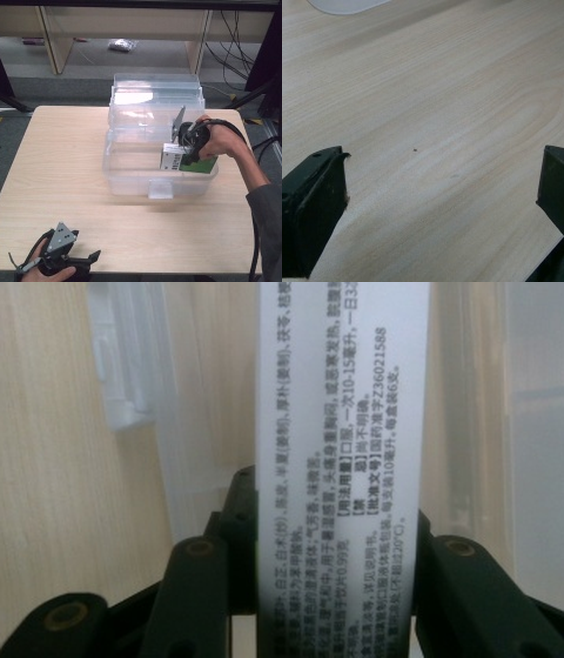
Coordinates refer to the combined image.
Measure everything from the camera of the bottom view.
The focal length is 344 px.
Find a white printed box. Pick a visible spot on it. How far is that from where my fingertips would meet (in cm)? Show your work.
Where the fingertips would meet: at (303, 489), depth: about 11.2 cm
White printed box: at (338, 438), depth: about 6.5 cm
Forward = object depth - fingertip depth = 6.5 - 11.2 = -4.7 cm
Right of the fingertips: about 0.3 cm
Down from the fingertips: about -1.2 cm
Straight-line distance = sqrt(forward^2 + right^2 + down^2) = sqrt((-4.7)^2 + 0.3^2 + (-1.2)^2) = 4.9 cm
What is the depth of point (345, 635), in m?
0.072
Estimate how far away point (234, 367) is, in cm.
21.8
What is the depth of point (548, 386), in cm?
24.2
